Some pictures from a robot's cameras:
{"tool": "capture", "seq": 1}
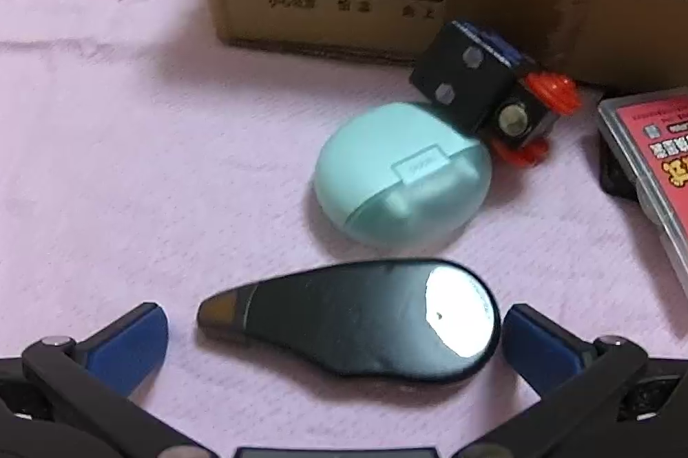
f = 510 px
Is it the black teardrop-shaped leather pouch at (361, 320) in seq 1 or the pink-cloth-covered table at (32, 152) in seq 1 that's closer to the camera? black teardrop-shaped leather pouch
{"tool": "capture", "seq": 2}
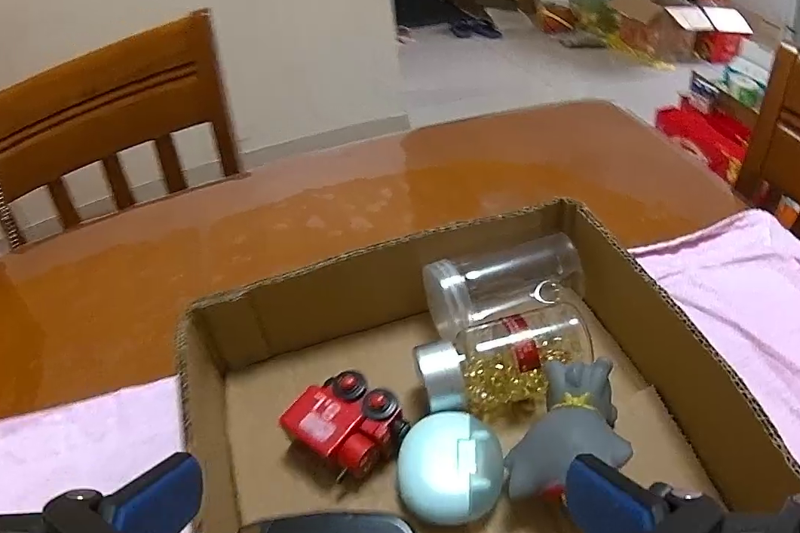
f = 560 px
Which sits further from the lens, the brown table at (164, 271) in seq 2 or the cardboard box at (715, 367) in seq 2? brown table
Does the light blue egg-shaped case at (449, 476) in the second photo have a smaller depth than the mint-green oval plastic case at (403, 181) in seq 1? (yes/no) No.
